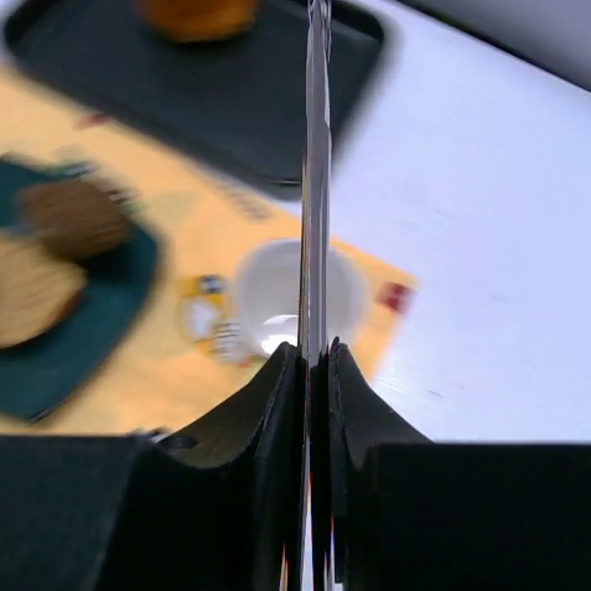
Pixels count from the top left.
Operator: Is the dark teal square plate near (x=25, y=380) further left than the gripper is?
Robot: Yep.
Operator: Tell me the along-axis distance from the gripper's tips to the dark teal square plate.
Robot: 3.7 in.
